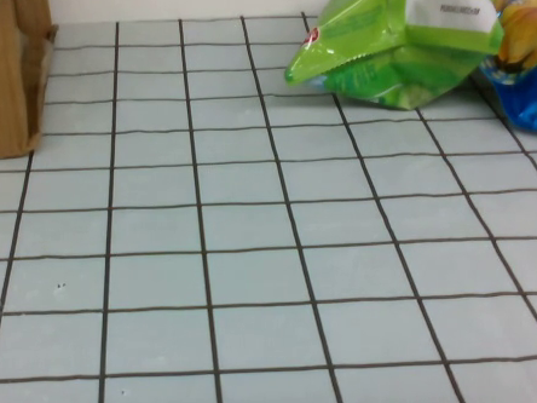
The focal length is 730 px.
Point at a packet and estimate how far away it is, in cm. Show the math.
Location: (394, 49)
Endpoints: (300, 49), (497, 49)
Apparent size = 497 - 300 = 197 px
Real size: about 10.5 cm
Depth = focal length * real size / apparent size = 730 * 10.5 / 197 = 38.9 cm
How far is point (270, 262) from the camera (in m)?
0.357
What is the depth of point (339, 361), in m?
0.310
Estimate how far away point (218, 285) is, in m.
0.344
